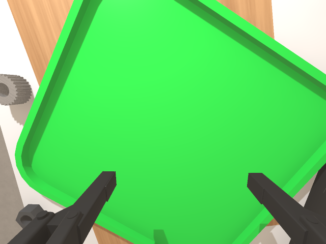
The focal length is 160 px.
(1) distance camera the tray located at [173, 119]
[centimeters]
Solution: Estimated at 17.2 cm.
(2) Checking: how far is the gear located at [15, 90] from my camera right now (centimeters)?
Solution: About 16.0 cm.
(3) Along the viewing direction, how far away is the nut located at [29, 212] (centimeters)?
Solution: Its depth is about 19.6 cm.
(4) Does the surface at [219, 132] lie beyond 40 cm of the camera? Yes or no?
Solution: no
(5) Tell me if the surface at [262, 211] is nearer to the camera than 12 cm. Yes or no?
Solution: no
